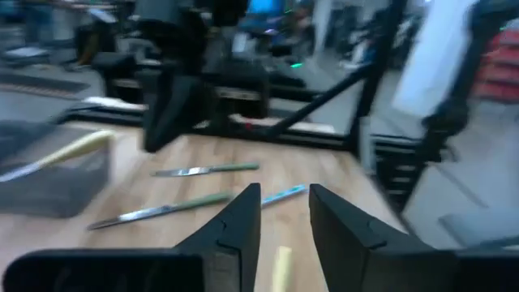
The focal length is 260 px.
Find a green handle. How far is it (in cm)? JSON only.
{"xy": [242, 166], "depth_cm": 56.3}
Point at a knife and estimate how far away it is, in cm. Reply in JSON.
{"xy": [157, 211], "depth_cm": 41.3}
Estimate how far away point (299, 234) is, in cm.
41.5
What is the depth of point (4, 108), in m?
2.448
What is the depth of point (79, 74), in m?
3.626
